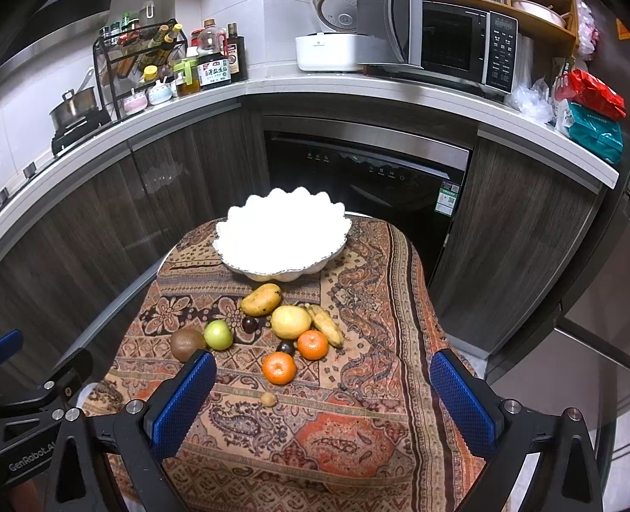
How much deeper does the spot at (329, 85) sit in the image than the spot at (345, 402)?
7.7in
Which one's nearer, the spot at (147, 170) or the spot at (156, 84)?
the spot at (147, 170)
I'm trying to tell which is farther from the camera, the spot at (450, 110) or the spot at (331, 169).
the spot at (331, 169)
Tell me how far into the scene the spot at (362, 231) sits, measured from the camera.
23.9in
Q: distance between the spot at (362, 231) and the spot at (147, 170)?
21.7in
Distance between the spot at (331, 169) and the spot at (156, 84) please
27.6in
